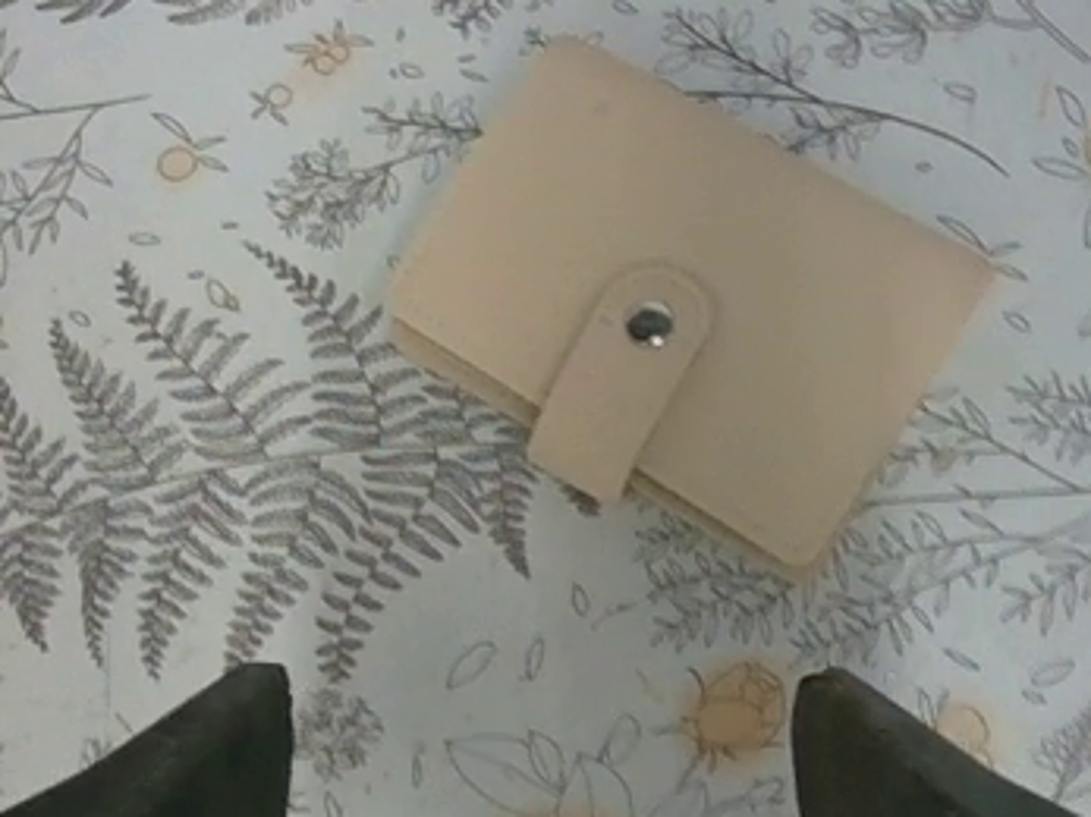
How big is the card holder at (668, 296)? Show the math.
Actual size ≈ 10.5 cm
Edge pixels: (445, 187), (896, 437)
Apparent size = √((896 − 445)² + (437 − 187)²) = 516 px
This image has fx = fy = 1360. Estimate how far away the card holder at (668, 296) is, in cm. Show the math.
Depth = focal length × actual size ÷ apparent size = 1360 × 10.5 ÷ 516 = 27.7 cm
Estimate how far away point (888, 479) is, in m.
0.285
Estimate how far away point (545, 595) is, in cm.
28.5
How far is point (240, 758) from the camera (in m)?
0.122
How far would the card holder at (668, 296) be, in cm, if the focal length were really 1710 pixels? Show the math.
Depth = focal length × actual size ÷ apparent size = 1710 × 10.5 ÷ 516 = 34.8 cm
